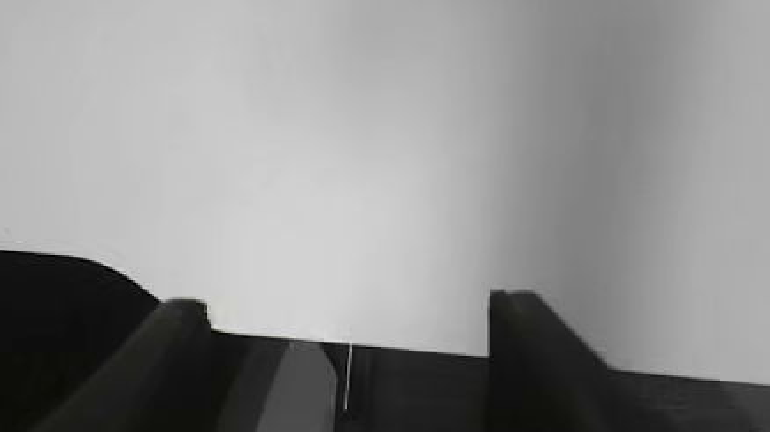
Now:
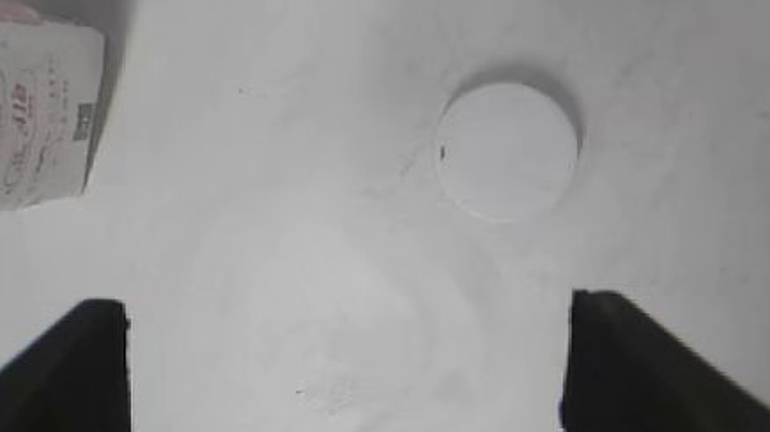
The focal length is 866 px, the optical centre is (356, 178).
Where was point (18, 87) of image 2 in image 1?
out of view
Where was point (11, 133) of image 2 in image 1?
out of view
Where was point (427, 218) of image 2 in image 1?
out of view
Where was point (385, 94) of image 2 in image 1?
out of view
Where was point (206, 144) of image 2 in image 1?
out of view
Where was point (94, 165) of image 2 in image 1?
out of view
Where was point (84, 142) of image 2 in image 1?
out of view
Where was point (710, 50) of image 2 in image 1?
out of view
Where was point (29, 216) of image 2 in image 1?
out of view
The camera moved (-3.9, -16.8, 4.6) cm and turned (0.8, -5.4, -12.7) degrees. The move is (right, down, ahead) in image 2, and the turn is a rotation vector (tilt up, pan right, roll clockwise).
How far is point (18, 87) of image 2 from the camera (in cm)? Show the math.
Match in image 1: out of view, so can't triangulate
Estimated depth ≈ 21.6 cm
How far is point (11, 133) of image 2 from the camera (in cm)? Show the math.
Match in image 1: out of view, so can't triangulate
Estimated depth ≈ 21.5 cm
